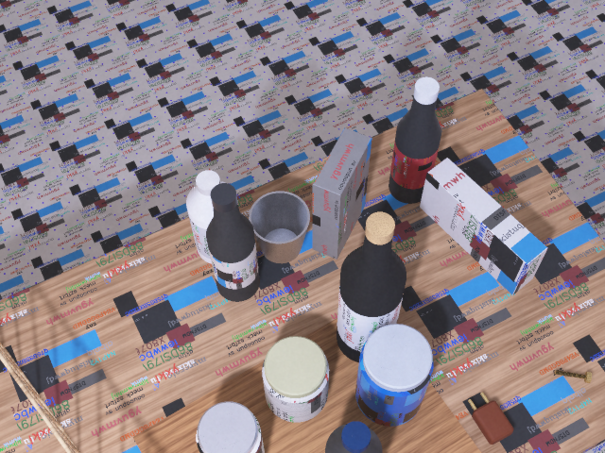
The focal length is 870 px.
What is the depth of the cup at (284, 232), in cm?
119.8
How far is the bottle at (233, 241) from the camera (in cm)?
107.4
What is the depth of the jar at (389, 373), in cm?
98.9
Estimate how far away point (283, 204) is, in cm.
119.6
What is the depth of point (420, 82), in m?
1.079
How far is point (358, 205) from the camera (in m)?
1.209
